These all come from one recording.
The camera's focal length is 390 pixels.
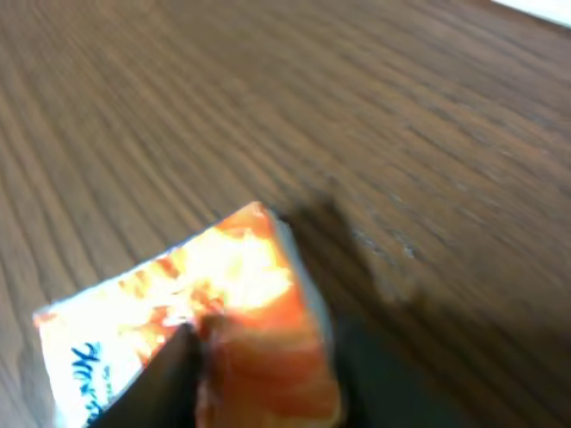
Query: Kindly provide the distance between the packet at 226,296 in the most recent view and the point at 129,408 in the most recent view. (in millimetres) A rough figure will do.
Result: About 30 millimetres
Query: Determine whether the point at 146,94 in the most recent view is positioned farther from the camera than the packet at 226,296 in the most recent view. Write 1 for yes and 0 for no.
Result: 1
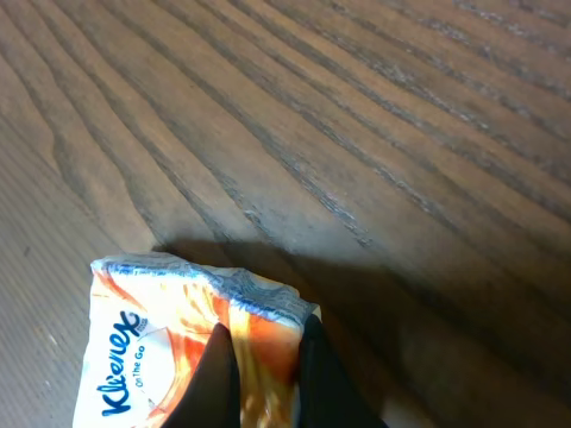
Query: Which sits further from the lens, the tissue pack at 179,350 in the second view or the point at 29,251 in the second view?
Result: The point at 29,251 in the second view
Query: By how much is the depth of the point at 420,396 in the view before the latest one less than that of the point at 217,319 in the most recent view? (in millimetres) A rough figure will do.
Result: 35 millimetres
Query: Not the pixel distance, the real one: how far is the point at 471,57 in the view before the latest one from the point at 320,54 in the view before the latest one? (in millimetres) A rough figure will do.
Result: About 45 millimetres
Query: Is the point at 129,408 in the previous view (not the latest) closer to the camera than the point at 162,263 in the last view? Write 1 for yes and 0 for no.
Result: 1
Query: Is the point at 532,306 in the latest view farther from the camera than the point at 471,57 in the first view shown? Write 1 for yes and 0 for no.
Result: 0
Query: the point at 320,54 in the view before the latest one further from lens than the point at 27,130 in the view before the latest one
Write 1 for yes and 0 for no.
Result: 0
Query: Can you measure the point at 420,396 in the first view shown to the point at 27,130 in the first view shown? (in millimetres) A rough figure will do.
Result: About 176 millimetres
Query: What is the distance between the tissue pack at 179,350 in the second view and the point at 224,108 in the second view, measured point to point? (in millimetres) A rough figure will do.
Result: About 72 millimetres
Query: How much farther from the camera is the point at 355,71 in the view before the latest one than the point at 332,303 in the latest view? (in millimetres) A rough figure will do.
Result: 22 millimetres
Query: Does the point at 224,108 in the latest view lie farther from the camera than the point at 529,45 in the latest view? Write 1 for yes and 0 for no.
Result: 1
